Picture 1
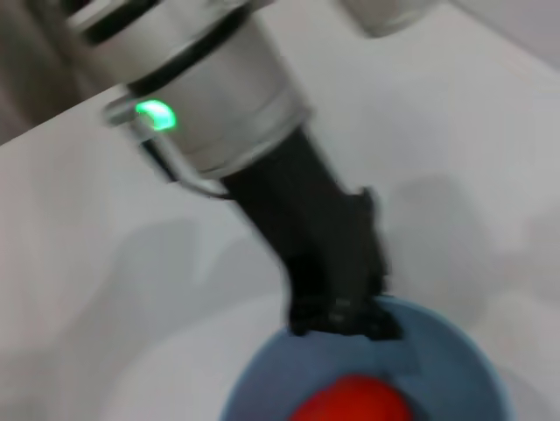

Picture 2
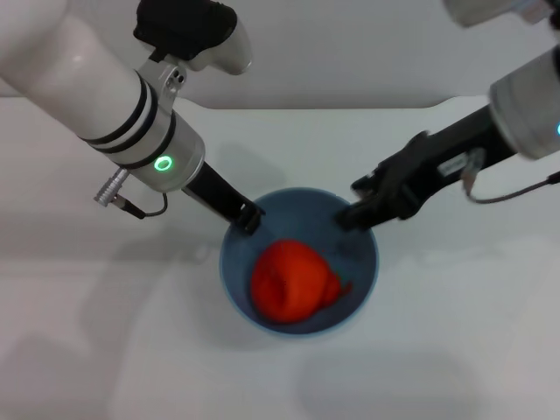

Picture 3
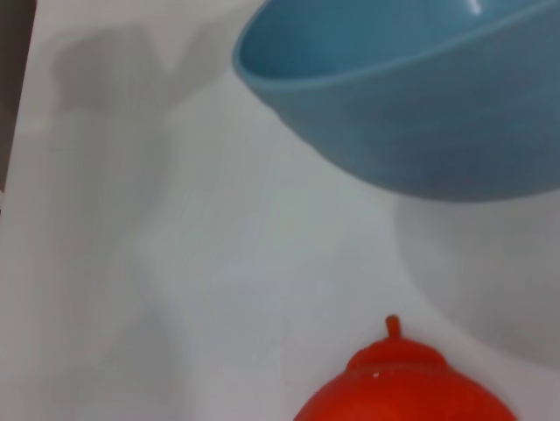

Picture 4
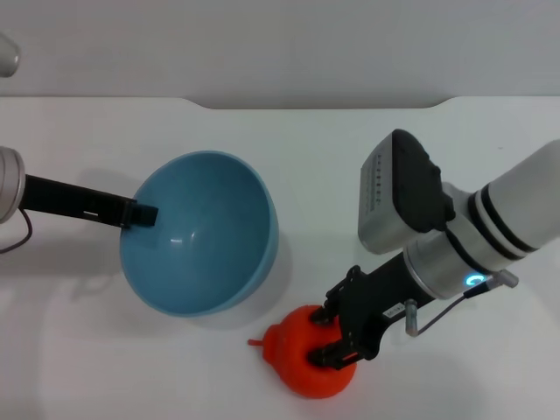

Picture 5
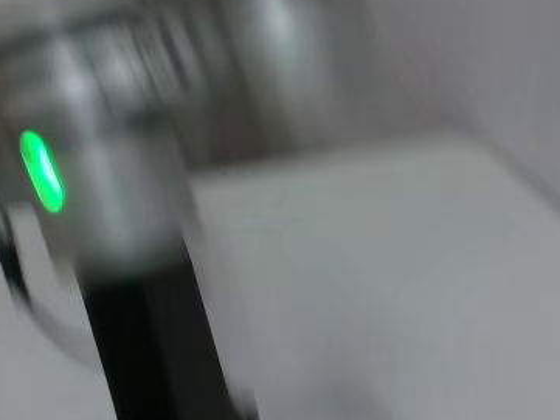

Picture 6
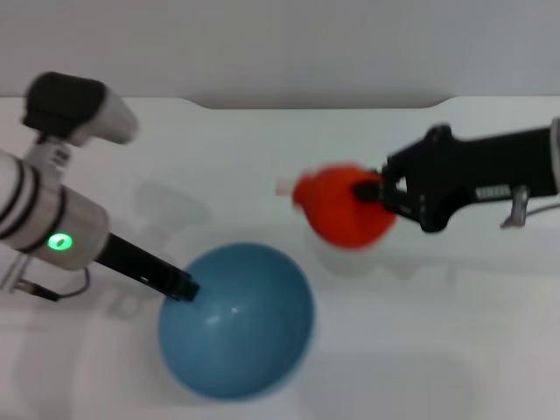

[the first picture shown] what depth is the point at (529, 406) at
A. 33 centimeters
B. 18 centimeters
A
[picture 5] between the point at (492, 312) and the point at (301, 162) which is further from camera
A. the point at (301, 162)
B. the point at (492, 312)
A
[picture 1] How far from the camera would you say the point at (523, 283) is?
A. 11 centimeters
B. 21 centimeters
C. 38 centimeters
C
